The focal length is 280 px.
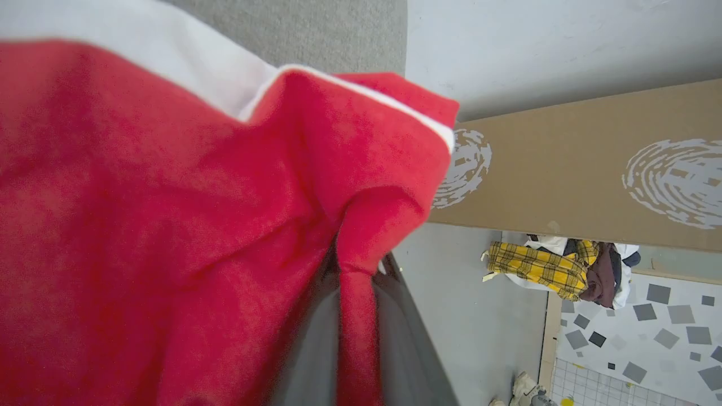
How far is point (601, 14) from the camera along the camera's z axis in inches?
11.84

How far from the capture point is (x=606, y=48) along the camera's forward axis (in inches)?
13.42

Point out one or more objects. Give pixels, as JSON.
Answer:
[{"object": "garment", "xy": [170, 214]}]

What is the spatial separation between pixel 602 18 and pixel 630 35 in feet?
0.164

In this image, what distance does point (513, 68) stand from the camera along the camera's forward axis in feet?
1.337

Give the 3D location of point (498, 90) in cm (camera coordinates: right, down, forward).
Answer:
(22.8, -22.3, 46.0)

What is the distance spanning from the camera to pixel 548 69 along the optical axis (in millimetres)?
395

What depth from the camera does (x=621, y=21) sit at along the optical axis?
301mm

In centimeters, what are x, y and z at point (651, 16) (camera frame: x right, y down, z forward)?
(32.3, -23.1, 28.6)

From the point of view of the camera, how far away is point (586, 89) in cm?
42.1

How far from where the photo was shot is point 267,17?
0.120 meters

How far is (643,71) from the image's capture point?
1.193ft
